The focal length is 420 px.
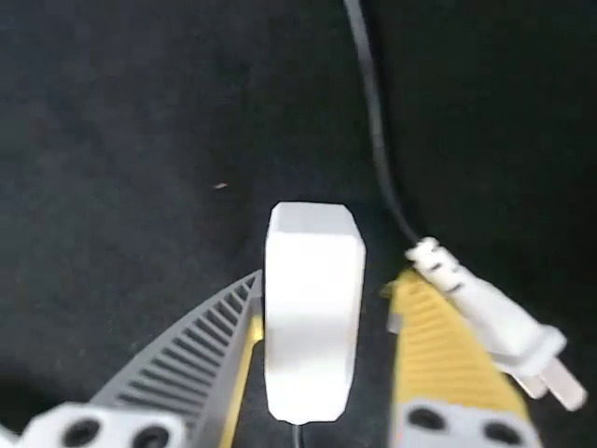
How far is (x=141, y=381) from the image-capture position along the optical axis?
84 millimetres

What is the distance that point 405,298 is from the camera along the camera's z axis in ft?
0.349

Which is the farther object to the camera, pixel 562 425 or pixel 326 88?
pixel 562 425

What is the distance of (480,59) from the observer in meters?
0.096

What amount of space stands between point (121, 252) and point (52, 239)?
0.79 inches

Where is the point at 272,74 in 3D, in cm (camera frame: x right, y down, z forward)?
(-0.4, -3.4, 10.2)

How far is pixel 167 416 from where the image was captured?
7.3cm

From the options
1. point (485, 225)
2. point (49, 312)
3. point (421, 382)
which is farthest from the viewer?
point (49, 312)

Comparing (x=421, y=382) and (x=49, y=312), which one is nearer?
(x=421, y=382)

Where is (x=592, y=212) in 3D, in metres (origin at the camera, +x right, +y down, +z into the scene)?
(0.074, -0.001, 0.103)

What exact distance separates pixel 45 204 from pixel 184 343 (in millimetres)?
59

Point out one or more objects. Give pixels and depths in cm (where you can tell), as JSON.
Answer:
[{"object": "black cable", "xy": [373, 112]}, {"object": "white two-prong plug", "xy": [494, 322], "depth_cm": 9.9}]

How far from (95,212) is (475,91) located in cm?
10.1

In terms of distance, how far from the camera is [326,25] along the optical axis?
0.319ft

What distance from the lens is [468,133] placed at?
10.1 centimetres

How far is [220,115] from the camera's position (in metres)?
0.106

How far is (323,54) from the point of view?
0.325 ft
